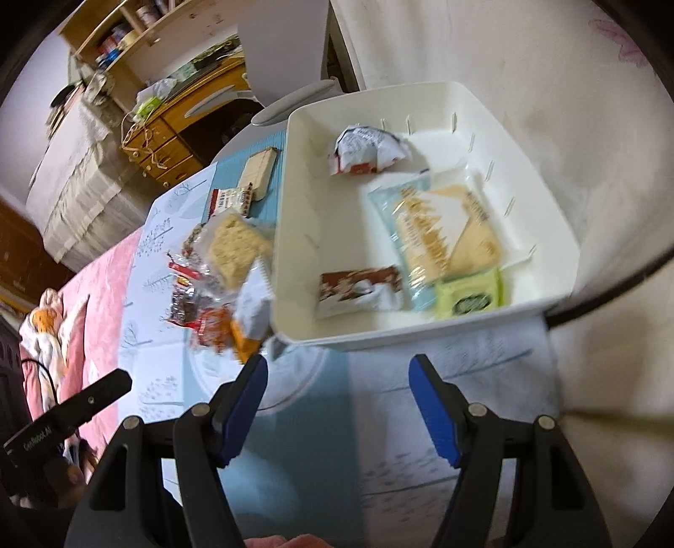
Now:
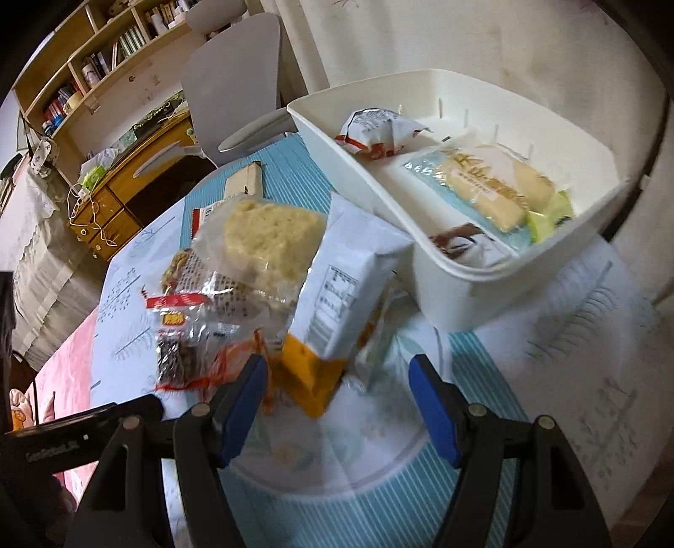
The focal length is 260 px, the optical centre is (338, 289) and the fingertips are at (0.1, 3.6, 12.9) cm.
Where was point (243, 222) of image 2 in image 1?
[222, 240]
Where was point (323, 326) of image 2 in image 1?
[244, 321]
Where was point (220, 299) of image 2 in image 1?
[208, 279]
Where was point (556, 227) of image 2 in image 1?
[460, 303]
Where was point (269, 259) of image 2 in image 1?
[226, 274]
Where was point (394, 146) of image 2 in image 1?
[378, 166]
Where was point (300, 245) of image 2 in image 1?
[245, 269]
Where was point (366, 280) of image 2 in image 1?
[261, 308]
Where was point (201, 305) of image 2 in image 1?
[198, 279]
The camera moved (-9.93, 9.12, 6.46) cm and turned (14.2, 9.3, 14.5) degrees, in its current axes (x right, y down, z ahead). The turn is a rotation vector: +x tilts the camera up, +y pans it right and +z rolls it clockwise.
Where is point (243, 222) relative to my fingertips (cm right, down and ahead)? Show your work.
Same point in image 1: (222, 240)
Lens distortion: small
Without the rotation = (222, 240) rotated by (-14.2, -9.3, -14.5) degrees = (166, 342)
Shift in y = 342 - 222 = 120 px
Pixels from centre = 342 - 289 = 53 px
Depth = (focal length * move down - pixels from centre * move ahead) / shift = (260 * 9.12 - 53 * 6.46) / 120 = (2371.2 - 342.38) / 120 = 2028.82 / 120 = 16.9 cm
Right of the camera: about -6.6 cm
Down from the camera: about -4.7 cm
From the fingertips = (right, down, depth) - fingertips = (-6.6, -4.7, 16.9) - (0.1, 3.6, 12.9) = (-6.7, -8.3, 4.0) cm
Would the fingertips close on that exact spot? no
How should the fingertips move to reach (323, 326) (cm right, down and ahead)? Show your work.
Same point in image 1: (244, 321)
Lens distortion: small
Without the rotation = (244, 321) rotated by (-14.2, -9.3, -14.5) degrees = (205, 428)
Shift in x = 205 - 323 = -118 px
Pixels from centre = 205 - 338 = -133 px
Depth = (focal length * move right - pixels from centre * move ahead) / shift = (260 * (-9.93) - (-133) * 6.46) / (-118) = (-2581.8 - (-859.18)) / (-118) = -1722.62 / (-118) = 14.6 cm
Right of the camera = (x - centre x) * depth / focal length = (323 - 338) * 14.6 / 260 = -0.8 cm
Down from the camera = (y - centre y) * depth / focal length = (326 - 289) * 14.6 / 260 = 2.1 cm
From the fingertips = (right, down, depth) - fingertips = (-0.8, 2.1, 14.6) - (0.1, 3.6, 12.9) = (-0.9, -1.5, 1.7) cm
Would the fingertips close on that exact spot? no
